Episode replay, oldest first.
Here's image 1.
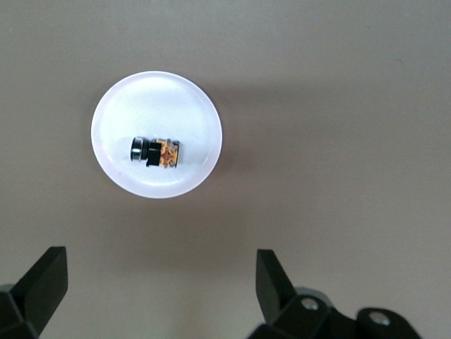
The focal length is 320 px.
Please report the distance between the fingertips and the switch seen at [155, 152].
0.29 m

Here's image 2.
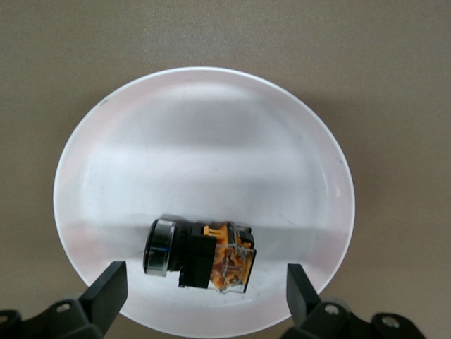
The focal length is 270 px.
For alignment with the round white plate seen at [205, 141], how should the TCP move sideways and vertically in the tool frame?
Left 0.00 m / up 0.08 m

